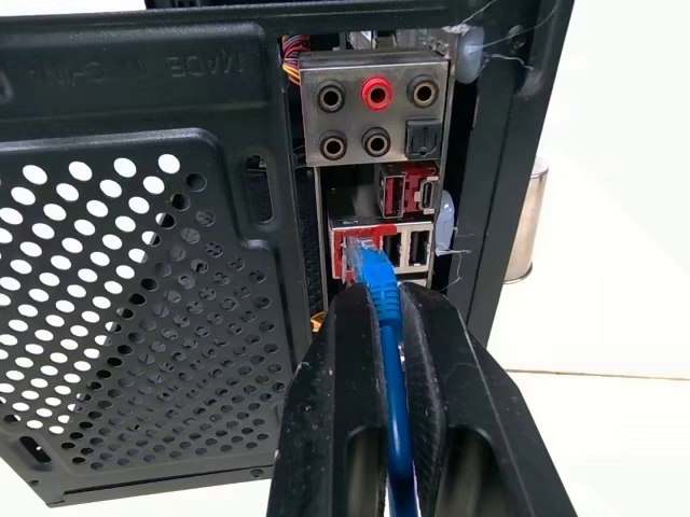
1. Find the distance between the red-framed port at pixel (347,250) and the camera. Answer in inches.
The depth is 5.3 inches.
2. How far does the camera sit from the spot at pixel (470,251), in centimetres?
About 14.0 centimetres from the camera.
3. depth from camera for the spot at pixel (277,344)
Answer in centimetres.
Estimated at 15.0 centimetres.
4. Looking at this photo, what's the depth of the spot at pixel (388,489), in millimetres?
71 millimetres, roughly.
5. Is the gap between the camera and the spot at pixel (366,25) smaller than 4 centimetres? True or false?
false
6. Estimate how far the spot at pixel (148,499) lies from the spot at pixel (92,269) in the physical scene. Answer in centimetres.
Straight line: 13.0 centimetres.
